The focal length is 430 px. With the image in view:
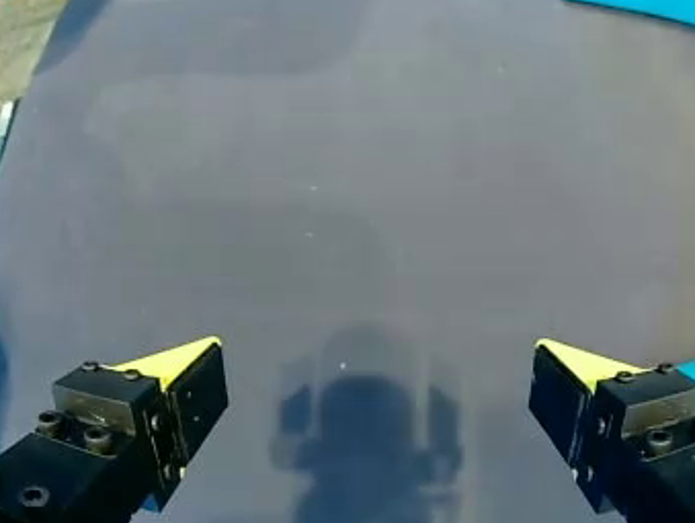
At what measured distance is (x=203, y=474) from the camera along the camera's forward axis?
0.984 ft

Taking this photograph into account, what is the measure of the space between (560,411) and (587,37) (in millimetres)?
437

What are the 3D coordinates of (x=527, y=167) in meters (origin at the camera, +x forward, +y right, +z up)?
(0.340, 0.154, 0.077)

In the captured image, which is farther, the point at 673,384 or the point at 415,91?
the point at 415,91

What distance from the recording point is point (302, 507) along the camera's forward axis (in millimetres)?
292

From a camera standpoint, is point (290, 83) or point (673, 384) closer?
point (673, 384)

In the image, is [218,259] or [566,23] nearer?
[218,259]

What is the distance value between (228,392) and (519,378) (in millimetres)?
219

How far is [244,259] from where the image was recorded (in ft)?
1.10

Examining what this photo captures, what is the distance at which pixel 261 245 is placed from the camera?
33.7 cm

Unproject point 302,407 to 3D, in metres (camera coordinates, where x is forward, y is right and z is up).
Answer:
(0.309, -0.034, -0.109)

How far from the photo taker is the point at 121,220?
0.35m

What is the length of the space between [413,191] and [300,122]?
116 mm

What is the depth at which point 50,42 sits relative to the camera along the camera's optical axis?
0.41 m

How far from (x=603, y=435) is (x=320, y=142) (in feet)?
1.05

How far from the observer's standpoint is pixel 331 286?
0.33 metres

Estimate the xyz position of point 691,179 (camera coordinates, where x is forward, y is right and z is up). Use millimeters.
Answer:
(327, 345, 68)

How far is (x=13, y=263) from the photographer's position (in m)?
0.34

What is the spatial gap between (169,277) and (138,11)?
0.33m

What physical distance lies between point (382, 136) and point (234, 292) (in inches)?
6.94

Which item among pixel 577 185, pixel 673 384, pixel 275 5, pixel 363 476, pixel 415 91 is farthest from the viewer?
pixel 275 5

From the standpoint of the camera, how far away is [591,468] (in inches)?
3.01

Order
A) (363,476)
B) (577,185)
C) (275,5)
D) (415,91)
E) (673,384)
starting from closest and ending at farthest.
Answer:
(673,384)
(363,476)
(577,185)
(415,91)
(275,5)
